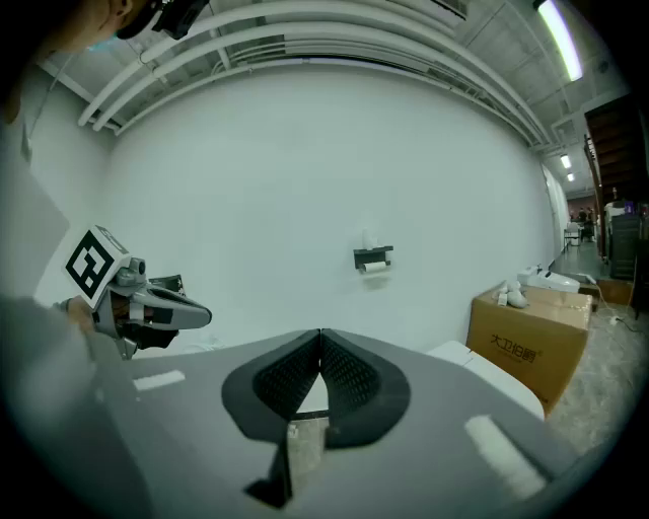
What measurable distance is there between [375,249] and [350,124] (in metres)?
0.727

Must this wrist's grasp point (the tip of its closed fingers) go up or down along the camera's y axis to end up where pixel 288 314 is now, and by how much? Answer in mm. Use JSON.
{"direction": "down", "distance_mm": 233}

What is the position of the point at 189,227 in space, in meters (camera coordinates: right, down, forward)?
(-0.722, -0.156, 0.661)

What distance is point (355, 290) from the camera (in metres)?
0.736

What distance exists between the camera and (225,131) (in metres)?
0.654

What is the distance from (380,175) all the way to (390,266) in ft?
1.564

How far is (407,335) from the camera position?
764 millimetres

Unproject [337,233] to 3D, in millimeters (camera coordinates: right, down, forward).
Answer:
(65, -109, 720)

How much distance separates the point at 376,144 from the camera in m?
0.717

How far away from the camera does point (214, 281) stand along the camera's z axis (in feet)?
2.245

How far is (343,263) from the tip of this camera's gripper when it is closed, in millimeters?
629

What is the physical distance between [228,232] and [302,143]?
0.593 meters

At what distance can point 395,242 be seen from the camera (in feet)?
2.440

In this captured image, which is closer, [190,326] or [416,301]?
[190,326]

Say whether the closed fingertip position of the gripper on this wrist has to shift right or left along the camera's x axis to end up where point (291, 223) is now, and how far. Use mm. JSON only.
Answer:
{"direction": "left", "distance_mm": 143}

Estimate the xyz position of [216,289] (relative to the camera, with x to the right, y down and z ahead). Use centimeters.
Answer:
(-54.9, 16.9, 68.6)

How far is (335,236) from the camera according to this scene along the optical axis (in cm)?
72.0

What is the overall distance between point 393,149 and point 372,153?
145 mm

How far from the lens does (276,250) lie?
0.700 metres

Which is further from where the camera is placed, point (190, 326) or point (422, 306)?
point (422, 306)

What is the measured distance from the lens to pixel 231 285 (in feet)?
2.269

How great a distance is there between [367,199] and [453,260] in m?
0.654

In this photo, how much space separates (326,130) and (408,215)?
2.106ft

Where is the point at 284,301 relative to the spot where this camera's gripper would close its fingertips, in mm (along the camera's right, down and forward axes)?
(-181, 165, 605)
